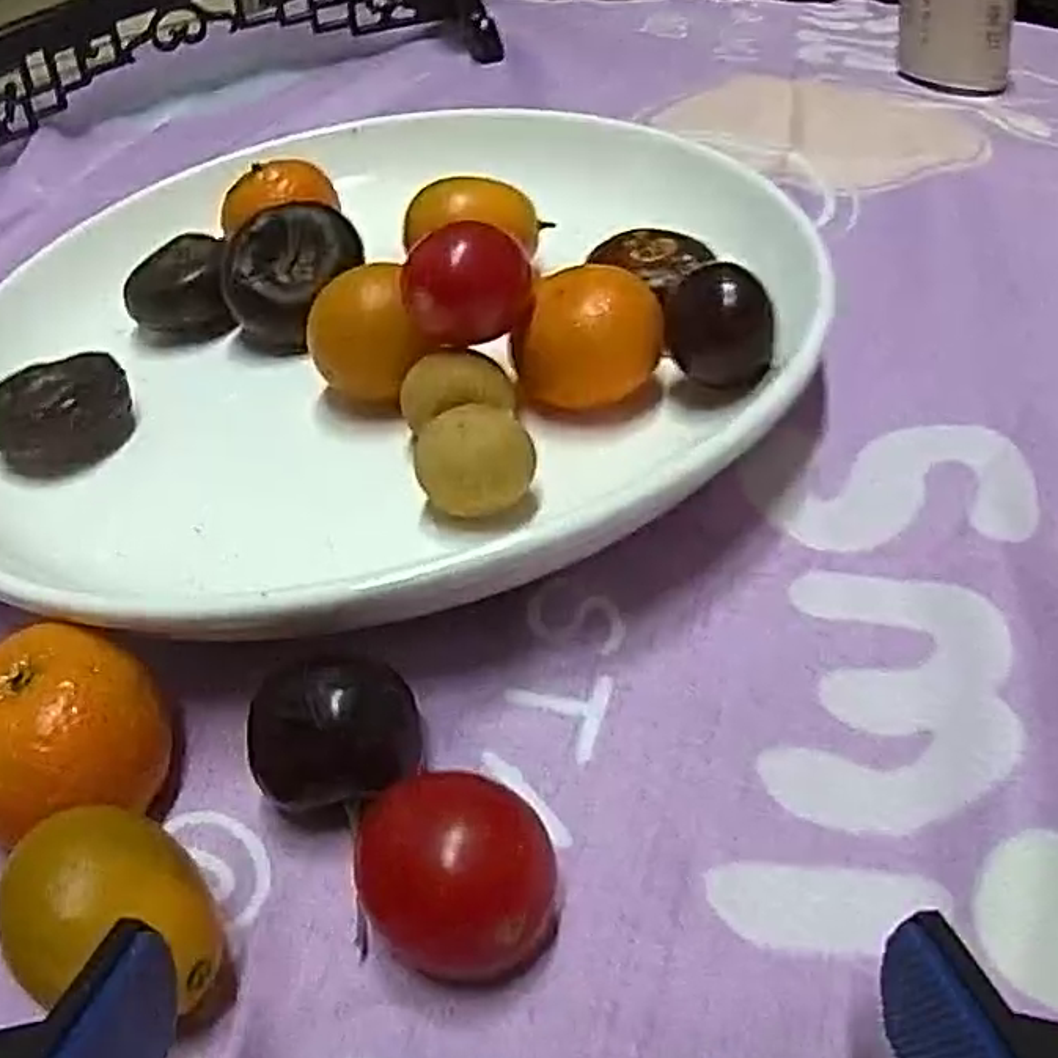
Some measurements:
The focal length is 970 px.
Q: distance from camera to the red tomato at <456, 862>? Roughly is fine.
A: Close to 134 millimeters.
Q: Looking at the picture, what's the actual width of the red tomato at <456, 862>? Roughly is fine.
A: My estimate is 30 millimeters.
